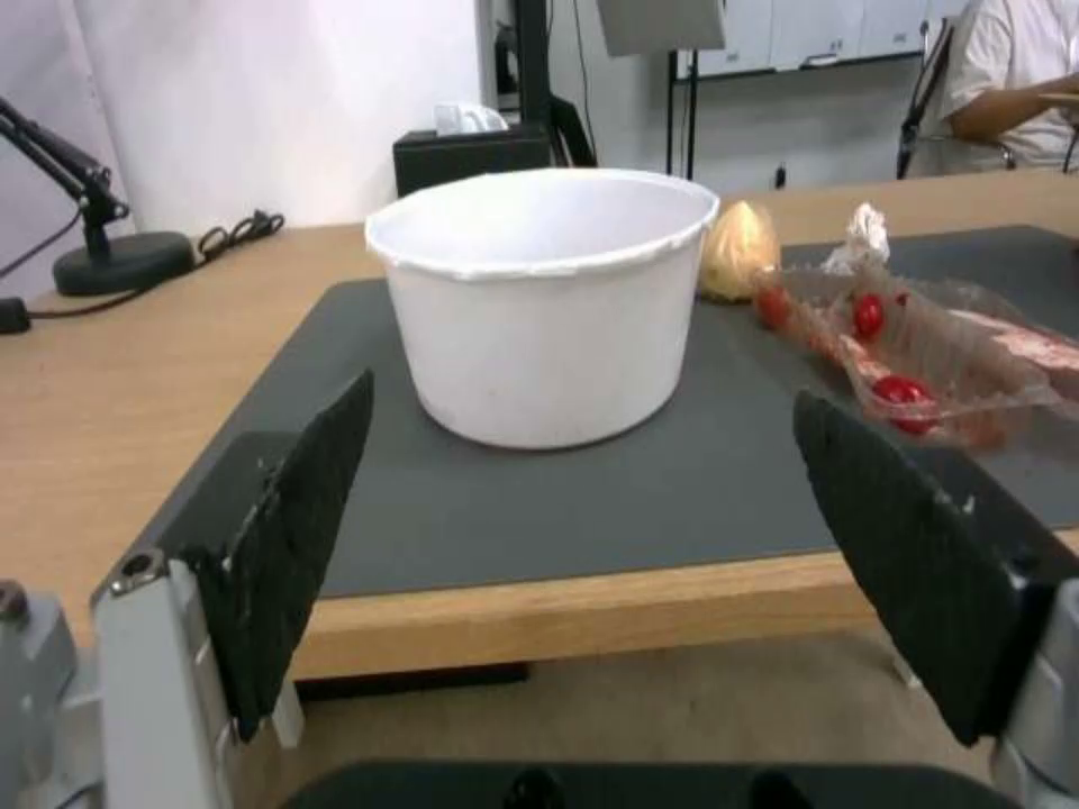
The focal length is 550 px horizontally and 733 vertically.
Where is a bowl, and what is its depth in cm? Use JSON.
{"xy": [546, 305], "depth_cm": 29.4}
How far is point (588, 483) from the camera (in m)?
0.314
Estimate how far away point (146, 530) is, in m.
0.294
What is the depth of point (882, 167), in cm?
295.6
